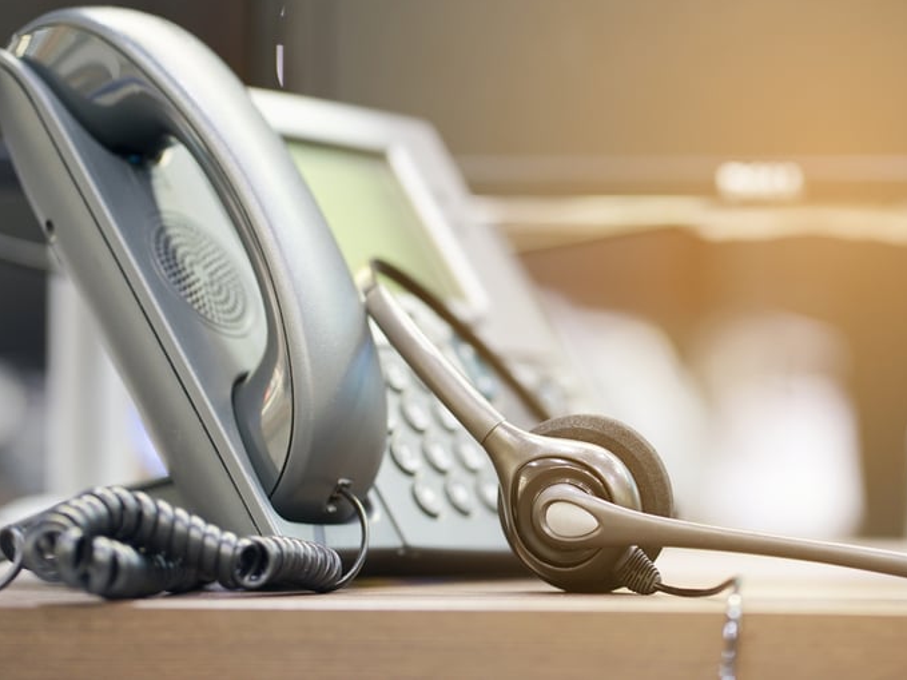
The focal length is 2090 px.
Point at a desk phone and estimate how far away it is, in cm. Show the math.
Position in the image: (458, 266)
Endpoints: (370, 110), (486, 567)
Size in the image = sqrt((486 - 370)^2 + (567 - 110)^2) = 471 px
Actual size: about 18.6 cm
Distance = focal length * actual size / size in the image = 2090 * 18.6 / 471 = 82.5 cm
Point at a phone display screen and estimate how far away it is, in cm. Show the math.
Position in the image: (373, 213)
Endpoints: (286, 139), (464, 299)
Size in the image = sqrt((464 - 286)^2 + (299 - 139)^2) = 239 px
Actual size: about 9.6 cm
Distance = focal length * actual size / size in the image = 2090 * 9.6 / 239 = 83.9 cm
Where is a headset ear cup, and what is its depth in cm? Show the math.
Position in the image: (625, 453)
Endpoints: (564, 416), (672, 504)
Size in the image = sqrt((672 - 564)^2 + (504 - 416)^2) = 139 px
Actual size: about 4.0 cm
Distance = focal length * actual size / size in the image = 2090 * 4.0 / 139 = 60.1 cm
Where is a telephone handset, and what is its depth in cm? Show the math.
Position in the image: (198, 269)
Endpoints: (62, 12), (350, 549)
Size in the image = sqrt((350 - 62)^2 + (549 - 12)^2) = 609 px
Actual size: about 18.4 cm
Distance = focal length * actual size / size in the image = 2090 * 18.4 / 609 = 63.1 cm
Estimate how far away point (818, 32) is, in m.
0.91
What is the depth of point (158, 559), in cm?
55.3
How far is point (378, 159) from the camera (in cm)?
88.0
